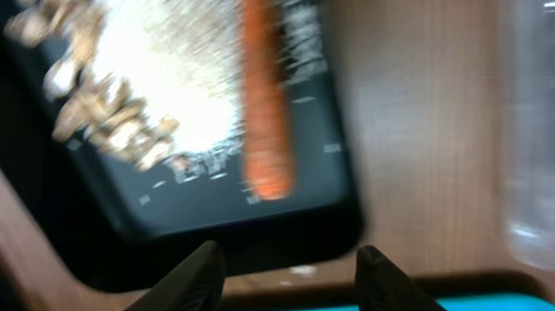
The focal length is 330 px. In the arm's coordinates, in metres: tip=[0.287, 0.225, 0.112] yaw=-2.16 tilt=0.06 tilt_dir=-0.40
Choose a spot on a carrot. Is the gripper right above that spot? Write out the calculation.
Carrot: pixel (267, 143)
Spot straight below the gripper: (292, 138)
Error right in the image ≈ -0.012 m
Error up in the image ≈ -0.001 m
Image right, in the arm's axes = (cos(yaw), sin(yaw)) = (cos(-2.16), sin(-2.16)) = (-0.556, -0.831)
Image up, in the arm's axes = (-sin(yaw), cos(yaw)) = (0.831, -0.556)
Move = error right * image right + error up * image up = -0.012 * (-0.556, -0.831) + (-0.001) * (0.831, -0.556) = (0.006, 0.011) m
New position = tip + move = (0.287, 0.225) + (0.006, 0.011) = (0.293, 0.236) m
Distance to move = sqrt(0.006^2 + 0.011^2) = 0.013 m
Lined up (within 0.02 m)? 0.013 < 0.02, so yes
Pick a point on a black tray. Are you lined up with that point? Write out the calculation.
Black tray: pixel (124, 226)
Spot straight below the gripper: (292, 138)
Error right in the image ≈ -0.120 m
Error up in the image ≈ -0.081 m
Image right, in the arm's axes = (cos(yaw), sin(yaw)) = (cos(-2.16), sin(-2.16)) = (-0.556, -0.831)
Image up, in the arm's axes = (-sin(yaw), cos(yaw)) = (0.831, -0.556)
Move = error right * image right + error up * image up = -0.120 * (-0.556, -0.831) + (-0.081) * (0.831, -0.556) = (-0.001, 0.145) m
New position = tip + move = (0.287, 0.225) + (-0.001, 0.145) = (0.286, 0.370) m
Distance to move = sqrt((-0.001)^2 + 0.145^2) = 0.145 m
Lined up (within 0.02 m)? 0.145 >= 0.02, so no
